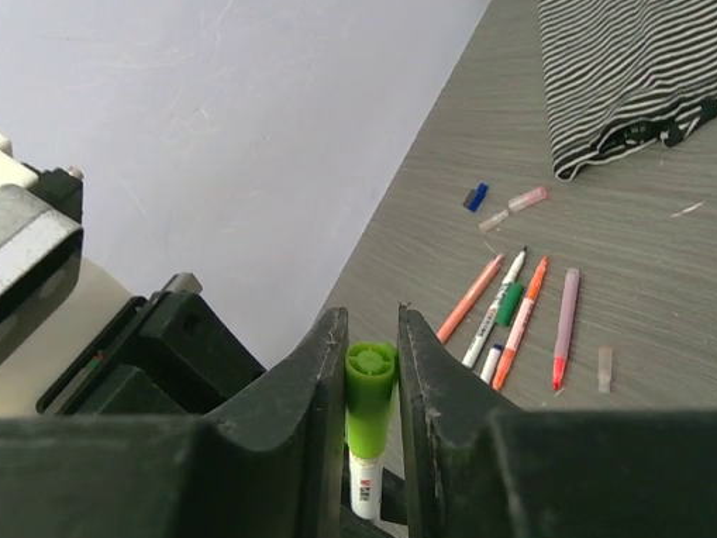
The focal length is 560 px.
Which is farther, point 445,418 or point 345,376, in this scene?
point 345,376

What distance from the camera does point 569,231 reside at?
50.0cm

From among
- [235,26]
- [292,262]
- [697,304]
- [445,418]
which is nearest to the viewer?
[445,418]

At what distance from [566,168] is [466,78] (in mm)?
286

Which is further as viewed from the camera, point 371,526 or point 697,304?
point 697,304

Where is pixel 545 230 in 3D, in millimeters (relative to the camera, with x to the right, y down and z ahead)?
(179, -37, 522)

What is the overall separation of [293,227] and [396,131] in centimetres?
21.2

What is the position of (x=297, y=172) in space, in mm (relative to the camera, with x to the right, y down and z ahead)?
(-84, -135, 774)

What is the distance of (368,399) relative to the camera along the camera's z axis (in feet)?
0.432

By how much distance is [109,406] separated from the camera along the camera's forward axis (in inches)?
6.40

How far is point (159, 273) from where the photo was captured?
0.727 m

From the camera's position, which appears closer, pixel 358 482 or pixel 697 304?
pixel 358 482

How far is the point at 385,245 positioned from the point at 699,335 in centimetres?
41.2

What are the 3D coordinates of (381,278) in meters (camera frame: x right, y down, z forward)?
(0.029, 0.011, 0.701)

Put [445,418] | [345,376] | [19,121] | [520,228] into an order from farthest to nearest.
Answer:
[19,121], [520,228], [345,376], [445,418]

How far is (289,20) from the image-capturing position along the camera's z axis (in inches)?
28.20

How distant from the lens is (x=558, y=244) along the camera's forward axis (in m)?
0.504

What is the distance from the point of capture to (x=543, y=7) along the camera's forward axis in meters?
0.647

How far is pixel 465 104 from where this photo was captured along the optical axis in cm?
71.8

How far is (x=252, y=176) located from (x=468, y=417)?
70.4cm

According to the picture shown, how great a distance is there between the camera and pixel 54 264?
0.154 metres

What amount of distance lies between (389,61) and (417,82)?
5.6cm
